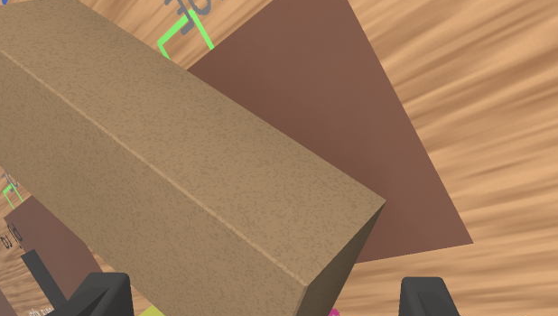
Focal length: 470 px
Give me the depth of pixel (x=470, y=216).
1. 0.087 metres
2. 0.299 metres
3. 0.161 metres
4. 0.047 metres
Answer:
3
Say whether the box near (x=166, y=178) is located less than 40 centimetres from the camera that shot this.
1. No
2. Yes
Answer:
2
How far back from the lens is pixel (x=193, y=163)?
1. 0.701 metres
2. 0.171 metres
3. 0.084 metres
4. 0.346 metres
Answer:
2
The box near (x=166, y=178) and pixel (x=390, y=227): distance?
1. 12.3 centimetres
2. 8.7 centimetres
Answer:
2
